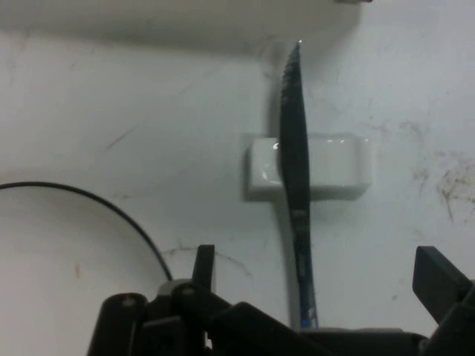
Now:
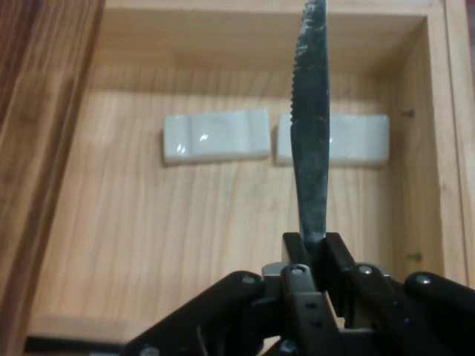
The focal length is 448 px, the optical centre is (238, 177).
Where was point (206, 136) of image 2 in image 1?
out of view
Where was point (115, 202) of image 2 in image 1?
out of view
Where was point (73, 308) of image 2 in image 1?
out of view
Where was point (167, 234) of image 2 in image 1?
out of view
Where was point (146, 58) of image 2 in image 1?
out of view
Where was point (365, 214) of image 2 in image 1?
out of view
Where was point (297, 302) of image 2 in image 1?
on the gripper
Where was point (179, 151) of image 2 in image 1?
out of view
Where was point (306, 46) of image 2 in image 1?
moved
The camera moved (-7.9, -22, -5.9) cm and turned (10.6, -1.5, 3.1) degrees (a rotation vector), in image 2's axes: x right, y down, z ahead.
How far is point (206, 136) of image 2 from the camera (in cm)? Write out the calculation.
In image 1: out of view, so can't triangulate
Depth ~ 43.5 cm
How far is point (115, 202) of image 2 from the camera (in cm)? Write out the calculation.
In image 1: out of view, so can't triangulate
Depth ~ 43.8 cm
